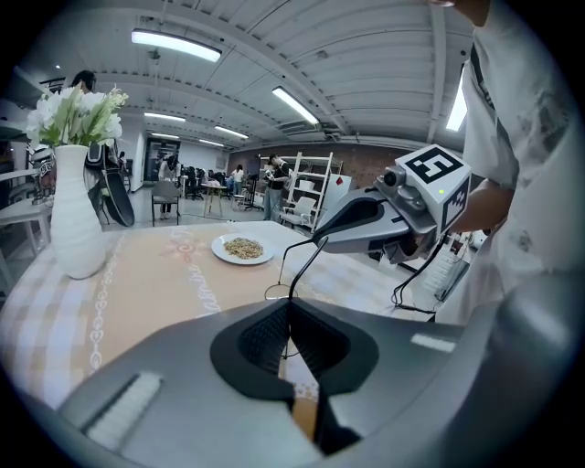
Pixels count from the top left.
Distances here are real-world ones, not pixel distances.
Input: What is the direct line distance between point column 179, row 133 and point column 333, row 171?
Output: 6.01 metres.
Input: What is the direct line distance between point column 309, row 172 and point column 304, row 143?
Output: 1.11 metres.
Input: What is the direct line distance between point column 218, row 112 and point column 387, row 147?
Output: 4.69 metres.
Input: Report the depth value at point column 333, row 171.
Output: 3.50 metres.
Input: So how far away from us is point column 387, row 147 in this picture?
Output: 2.56 metres.
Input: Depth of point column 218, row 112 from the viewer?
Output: 3.04 metres.
